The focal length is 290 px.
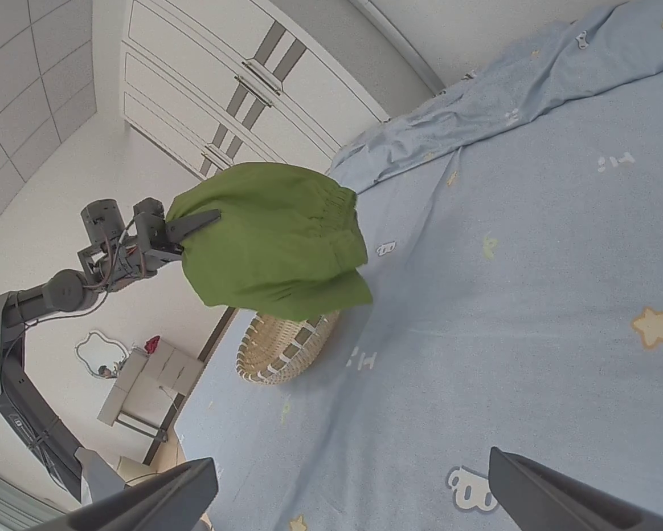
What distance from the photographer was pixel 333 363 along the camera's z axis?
45.1 centimetres

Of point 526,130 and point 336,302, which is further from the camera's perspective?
point 526,130

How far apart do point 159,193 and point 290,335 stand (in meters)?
3.403

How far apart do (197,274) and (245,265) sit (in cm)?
7.7

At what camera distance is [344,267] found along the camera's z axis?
1.134ft

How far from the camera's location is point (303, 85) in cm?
130.0

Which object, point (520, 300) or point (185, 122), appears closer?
point (520, 300)

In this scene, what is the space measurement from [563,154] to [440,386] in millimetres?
379

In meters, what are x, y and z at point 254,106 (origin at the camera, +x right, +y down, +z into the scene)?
(-0.414, -0.865, 1.521)

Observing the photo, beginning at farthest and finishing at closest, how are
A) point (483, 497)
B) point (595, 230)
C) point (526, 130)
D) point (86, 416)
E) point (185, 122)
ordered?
point (86, 416)
point (185, 122)
point (526, 130)
point (595, 230)
point (483, 497)

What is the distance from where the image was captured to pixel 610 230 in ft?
0.767

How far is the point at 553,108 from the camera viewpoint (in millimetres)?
444

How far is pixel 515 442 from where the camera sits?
0.186m

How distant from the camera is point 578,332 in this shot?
0.204 m

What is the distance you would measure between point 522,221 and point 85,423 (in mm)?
3979

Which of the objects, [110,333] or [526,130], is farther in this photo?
[110,333]

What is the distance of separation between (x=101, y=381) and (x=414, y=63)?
392.5 centimetres

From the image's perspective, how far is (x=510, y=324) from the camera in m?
0.265

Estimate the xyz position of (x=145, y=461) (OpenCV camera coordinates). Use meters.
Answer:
(-2.193, 2.145, 2.591)

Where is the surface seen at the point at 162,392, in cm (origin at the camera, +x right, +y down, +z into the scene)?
(-196.1, 138.1, 291.0)

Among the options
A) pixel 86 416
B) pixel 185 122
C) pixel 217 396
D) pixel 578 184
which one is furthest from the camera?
pixel 86 416

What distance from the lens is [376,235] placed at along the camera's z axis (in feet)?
2.107

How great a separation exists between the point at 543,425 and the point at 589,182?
0.983 feet
